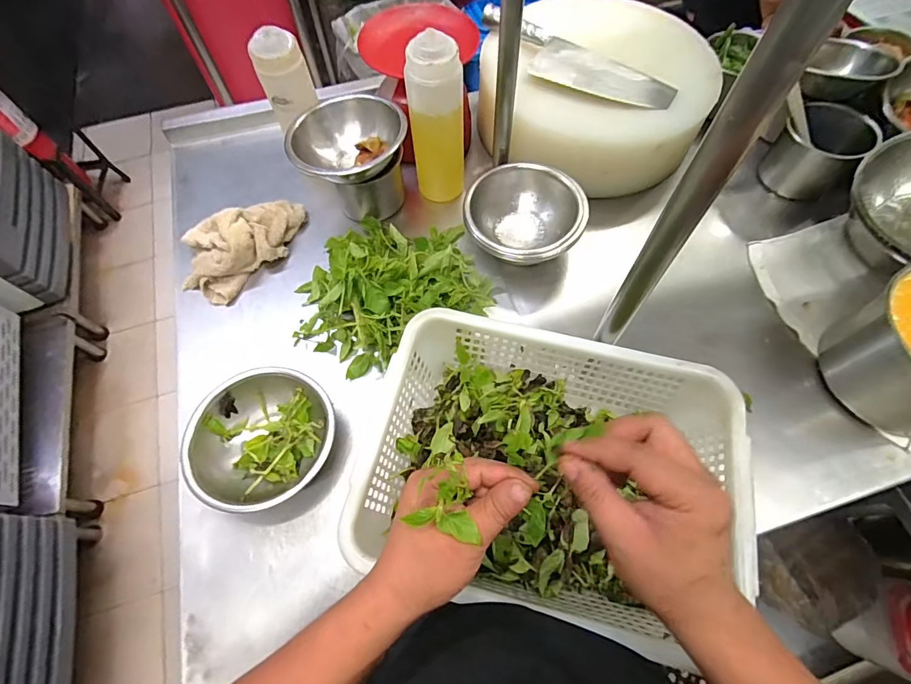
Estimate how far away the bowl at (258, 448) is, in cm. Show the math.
Edge pixels: (182, 439), (334, 439)
Actual size ≈ 17.0 cm
Apparent size = 334 − 182 = 152 px
Focal length ≈ 430 px
Depth = focal length × actual size / apparent size = 430 × 17.0 / 152 = 48.1 cm
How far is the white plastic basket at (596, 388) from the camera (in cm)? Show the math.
Edge pixels: (355, 451), (758, 573)
Actual size ≈ 43.8 cm
Apparent size = √((758 − 355)² + (573 − 451)²) = 421 px
Depth = focal length × actual size / apparent size = 430 × 43.8 / 421 = 44.7 cm
